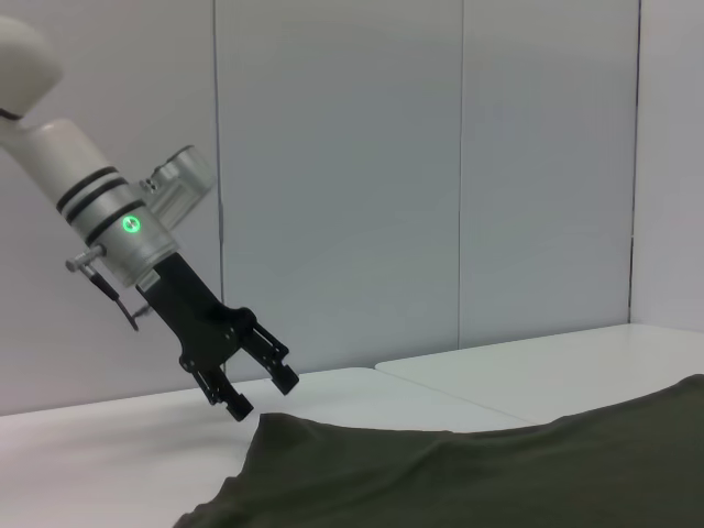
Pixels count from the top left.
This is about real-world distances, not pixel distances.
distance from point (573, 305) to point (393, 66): 547 mm.
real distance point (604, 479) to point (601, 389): 298 mm.
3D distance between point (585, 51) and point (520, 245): 357 mm.
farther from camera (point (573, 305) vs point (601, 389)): Point (573, 305).
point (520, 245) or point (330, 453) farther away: Point (520, 245).
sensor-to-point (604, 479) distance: 522 mm.
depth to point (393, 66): 956 mm.
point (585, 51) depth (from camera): 1154 mm.
